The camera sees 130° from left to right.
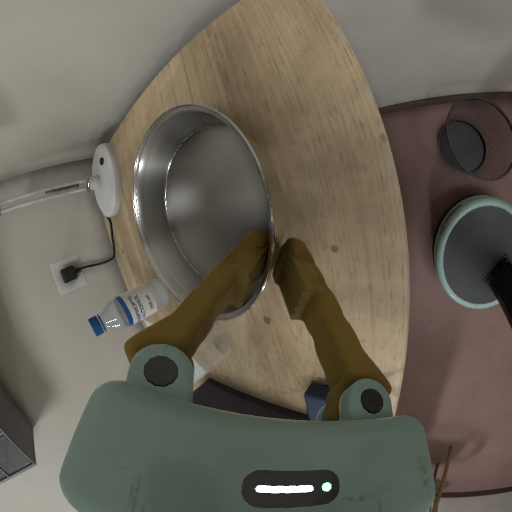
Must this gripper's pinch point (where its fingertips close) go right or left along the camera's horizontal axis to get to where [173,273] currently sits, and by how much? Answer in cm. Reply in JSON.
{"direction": "left", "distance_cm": 8.5}

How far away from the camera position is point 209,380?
0.409 m

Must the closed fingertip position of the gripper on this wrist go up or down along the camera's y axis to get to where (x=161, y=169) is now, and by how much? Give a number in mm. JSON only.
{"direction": "up", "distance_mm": 75}

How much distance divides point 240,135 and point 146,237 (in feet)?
0.464

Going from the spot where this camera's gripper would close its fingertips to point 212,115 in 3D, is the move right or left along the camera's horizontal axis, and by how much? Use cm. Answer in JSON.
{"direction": "left", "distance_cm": 3.4}

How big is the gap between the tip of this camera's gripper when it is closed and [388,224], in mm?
90

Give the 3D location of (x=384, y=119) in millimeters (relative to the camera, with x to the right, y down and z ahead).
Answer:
(536, -570, 716)

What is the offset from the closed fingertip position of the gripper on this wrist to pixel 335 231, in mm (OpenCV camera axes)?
(53, -18, 38)

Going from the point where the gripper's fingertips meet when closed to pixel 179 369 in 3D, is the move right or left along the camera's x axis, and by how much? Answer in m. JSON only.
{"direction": "left", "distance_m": 0.031}

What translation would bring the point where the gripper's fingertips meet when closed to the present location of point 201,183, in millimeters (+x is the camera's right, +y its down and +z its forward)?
(-52, -53, 26)

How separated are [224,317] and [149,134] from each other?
14.6 cm

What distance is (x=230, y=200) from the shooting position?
150 millimetres

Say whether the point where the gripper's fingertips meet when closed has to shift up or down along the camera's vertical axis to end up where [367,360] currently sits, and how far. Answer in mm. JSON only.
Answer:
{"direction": "down", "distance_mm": 41}

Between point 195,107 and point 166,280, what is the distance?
14.2cm

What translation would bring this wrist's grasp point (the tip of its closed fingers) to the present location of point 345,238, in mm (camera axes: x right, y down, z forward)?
(61, -13, 34)

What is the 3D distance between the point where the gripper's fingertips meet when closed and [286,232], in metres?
0.070

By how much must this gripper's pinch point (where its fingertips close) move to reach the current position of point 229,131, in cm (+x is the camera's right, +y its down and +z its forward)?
(-2.8, -8.0, -0.4)

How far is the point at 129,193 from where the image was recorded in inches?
14.22

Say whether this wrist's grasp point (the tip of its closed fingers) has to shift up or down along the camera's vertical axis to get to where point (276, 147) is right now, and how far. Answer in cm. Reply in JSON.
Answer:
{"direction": "up", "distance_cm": 9.1}

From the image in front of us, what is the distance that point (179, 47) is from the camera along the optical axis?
222 millimetres
